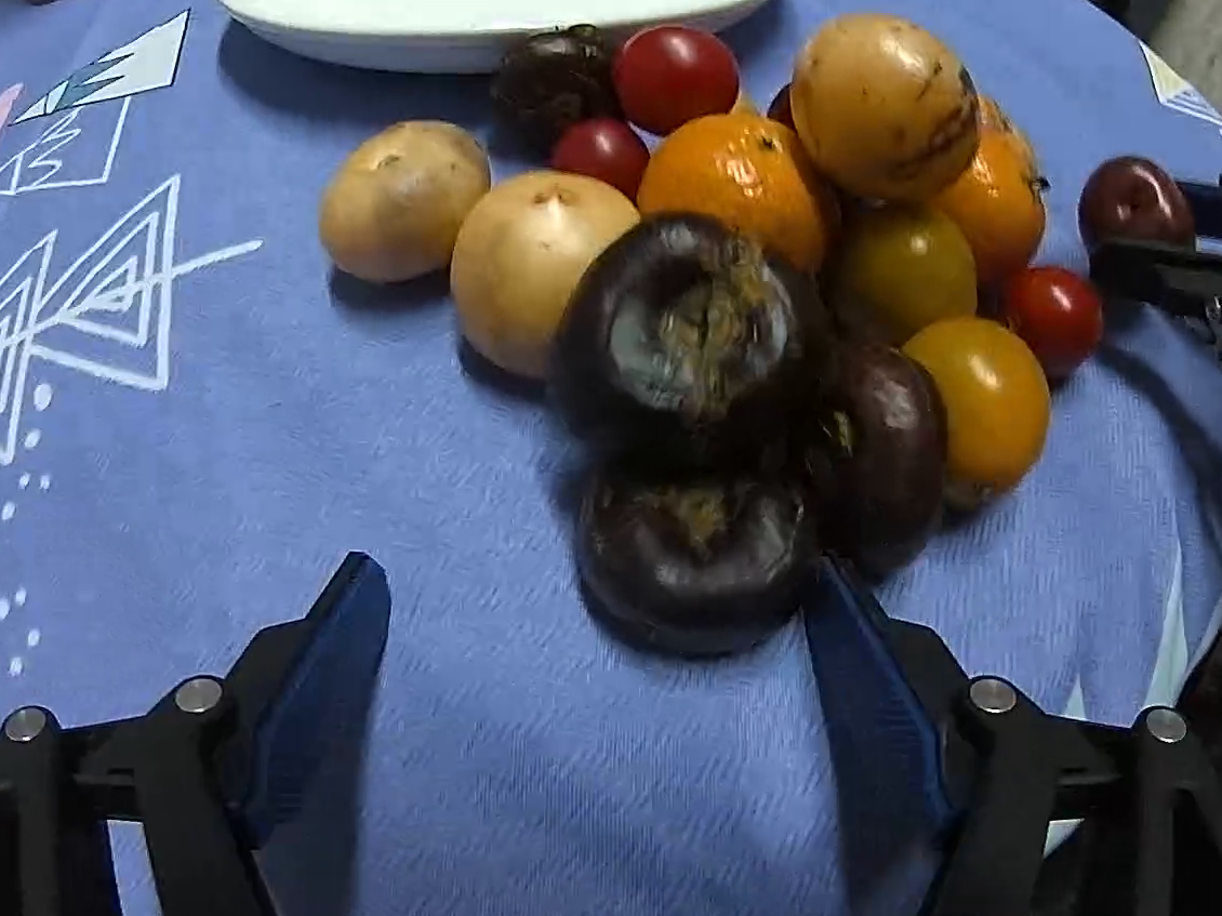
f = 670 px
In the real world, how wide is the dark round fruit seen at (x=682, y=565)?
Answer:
4.0 centimeters.
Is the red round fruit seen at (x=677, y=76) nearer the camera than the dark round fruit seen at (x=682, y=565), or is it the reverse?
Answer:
The dark round fruit.
